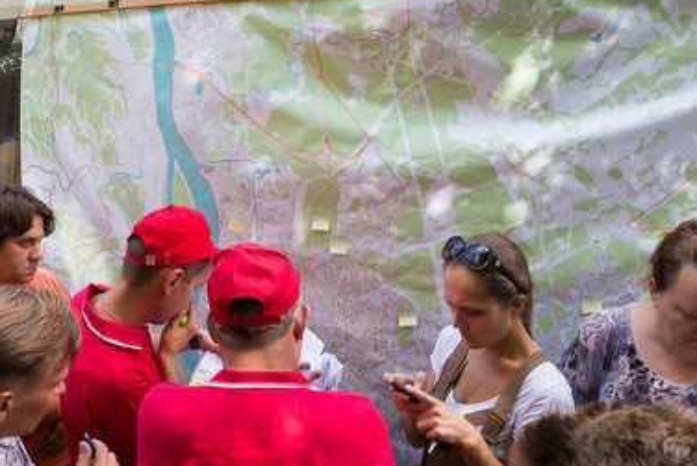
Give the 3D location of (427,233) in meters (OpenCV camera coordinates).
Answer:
(0.29, 0.00, 2.66)

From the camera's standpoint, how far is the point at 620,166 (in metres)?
2.56

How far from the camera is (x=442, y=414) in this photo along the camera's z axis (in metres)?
1.84

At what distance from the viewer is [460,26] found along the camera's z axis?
2.58 meters

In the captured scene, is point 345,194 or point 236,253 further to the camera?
point 345,194

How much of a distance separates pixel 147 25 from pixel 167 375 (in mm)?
1596

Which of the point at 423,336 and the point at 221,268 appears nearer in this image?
the point at 221,268

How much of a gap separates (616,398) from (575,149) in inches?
36.0

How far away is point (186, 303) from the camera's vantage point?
6.89 feet

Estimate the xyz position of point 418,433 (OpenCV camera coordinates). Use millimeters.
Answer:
(218, 662, 2225)

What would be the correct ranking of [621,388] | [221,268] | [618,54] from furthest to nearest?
1. [618,54]
2. [621,388]
3. [221,268]

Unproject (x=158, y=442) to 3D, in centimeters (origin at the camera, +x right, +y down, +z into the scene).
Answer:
(-45, 49, 152)

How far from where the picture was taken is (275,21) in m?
2.73

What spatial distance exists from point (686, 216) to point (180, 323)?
1.82 metres

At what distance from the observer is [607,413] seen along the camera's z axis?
1.16 metres

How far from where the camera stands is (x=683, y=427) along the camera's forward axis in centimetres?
107

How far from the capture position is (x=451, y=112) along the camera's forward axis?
8.61 ft

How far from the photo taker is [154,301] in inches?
79.0

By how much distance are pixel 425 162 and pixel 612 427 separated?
166 centimetres

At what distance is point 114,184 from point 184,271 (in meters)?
1.14

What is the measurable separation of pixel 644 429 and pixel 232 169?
206cm

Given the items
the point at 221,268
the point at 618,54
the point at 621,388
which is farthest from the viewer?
the point at 618,54

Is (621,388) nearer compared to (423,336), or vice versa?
(621,388)
